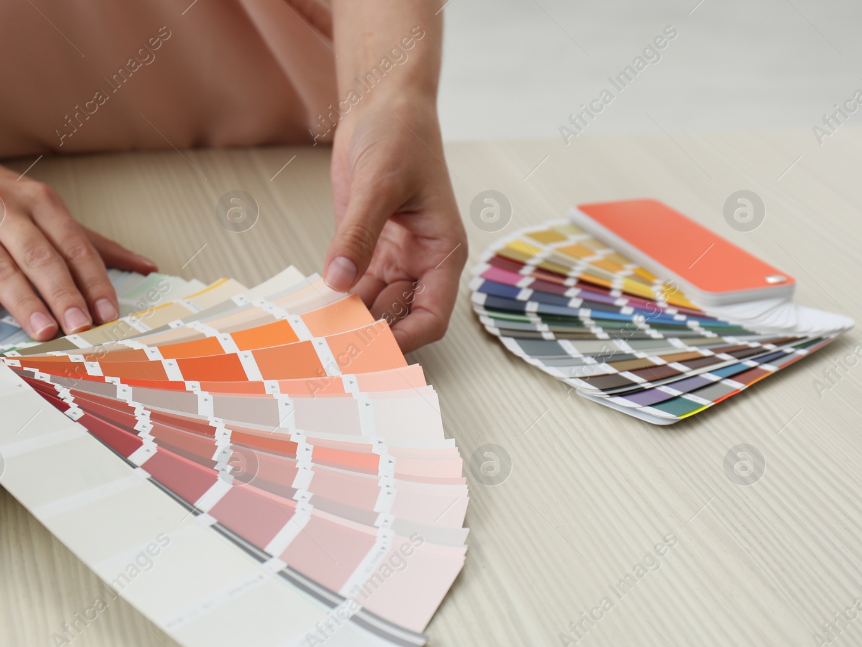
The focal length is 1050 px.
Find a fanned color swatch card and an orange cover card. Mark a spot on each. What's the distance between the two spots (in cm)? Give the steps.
Fanned color swatch card: at (643, 309), depth ≈ 57.8 cm
Orange cover card: at (684, 252), depth ≈ 61.4 cm
Gap in the image plane ≈ 4.8 cm
Depth gap = 61.4 - 57.8 = 3.6 cm
Straight-line distance = √(gap in the image plane² + depth gap²) = √(4.8² + 3.6²) = 6.0 cm
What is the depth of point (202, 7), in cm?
67.2
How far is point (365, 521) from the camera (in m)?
0.437
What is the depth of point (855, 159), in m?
0.759
